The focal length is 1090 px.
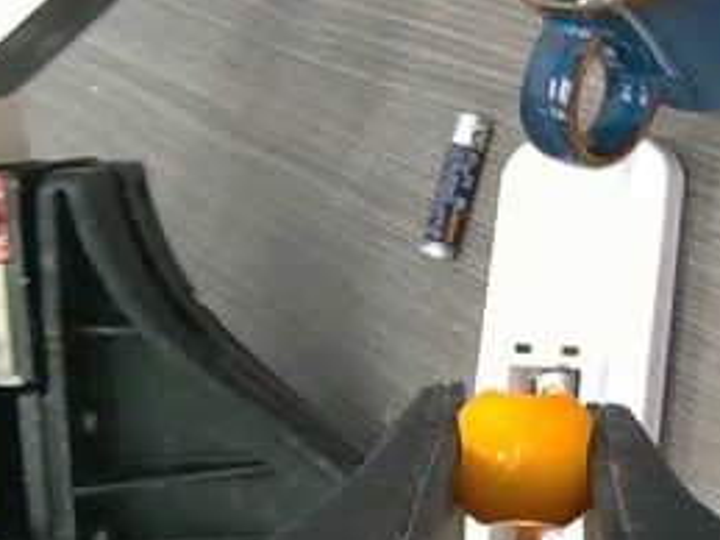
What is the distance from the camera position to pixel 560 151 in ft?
0.718

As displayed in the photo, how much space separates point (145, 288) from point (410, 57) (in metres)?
0.117

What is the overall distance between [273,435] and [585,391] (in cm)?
7.9

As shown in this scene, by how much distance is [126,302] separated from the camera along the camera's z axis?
10.49 inches

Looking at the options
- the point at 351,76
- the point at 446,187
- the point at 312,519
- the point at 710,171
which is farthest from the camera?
the point at 351,76

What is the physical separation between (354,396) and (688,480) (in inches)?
4.31

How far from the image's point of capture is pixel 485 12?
322 millimetres

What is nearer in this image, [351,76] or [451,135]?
[451,135]

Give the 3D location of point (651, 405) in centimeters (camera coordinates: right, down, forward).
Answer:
(6.9, 3.2, 24.9)

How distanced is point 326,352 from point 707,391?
125 millimetres

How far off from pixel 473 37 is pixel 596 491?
0.765 feet

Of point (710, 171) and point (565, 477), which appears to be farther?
point (710, 171)

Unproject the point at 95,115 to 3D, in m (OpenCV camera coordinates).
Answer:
(-0.099, -0.059, 0.442)

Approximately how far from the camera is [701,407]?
252mm

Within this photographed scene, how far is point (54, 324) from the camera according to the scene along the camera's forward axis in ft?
0.869

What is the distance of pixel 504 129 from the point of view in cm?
30.9

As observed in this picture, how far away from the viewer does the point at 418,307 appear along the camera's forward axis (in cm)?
31.6

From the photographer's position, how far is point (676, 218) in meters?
0.260

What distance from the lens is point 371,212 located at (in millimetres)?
336

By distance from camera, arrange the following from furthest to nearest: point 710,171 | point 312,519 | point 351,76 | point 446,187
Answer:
point 351,76 → point 446,187 → point 710,171 → point 312,519

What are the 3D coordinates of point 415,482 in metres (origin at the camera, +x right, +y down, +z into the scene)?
(0.006, 0.021, 0.106)

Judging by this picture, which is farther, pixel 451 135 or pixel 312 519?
pixel 451 135

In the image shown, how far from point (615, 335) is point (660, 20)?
0.081 metres
